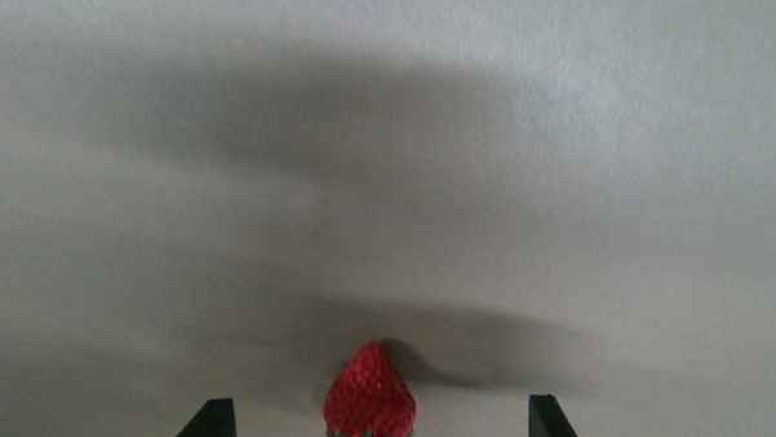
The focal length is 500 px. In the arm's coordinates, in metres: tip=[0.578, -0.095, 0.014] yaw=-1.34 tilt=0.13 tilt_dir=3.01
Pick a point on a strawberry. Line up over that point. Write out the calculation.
Strawberry: pixel (368, 405)
Where the gripper would land: (383, 409)
Offset right in the image ≈ -0.004 m
Offset up in the image ≈ 0.003 m
Image right, in the arm's axes = (cos(yaw), sin(yaw)) = (cos(-1.34), sin(-1.34)) = (0.229, -0.973)
Image up, in the arm's axes = (-sin(yaw), cos(yaw)) = (0.973, 0.229)
Move = offset right · image right + offset up · image up = -0.004 · (0.229, -0.973) + 0.003 · (0.973, 0.229) = (0.002, 0.005) m
Target = tip + move = (0.578, -0.095) + (0.002, 0.005) = (0.580, -0.090) m
Length of the move = √(0.002² + 0.005²) = 0.005 m
Lined up before moving (within 0.02 m)? 0.005 < 0.02, so yes
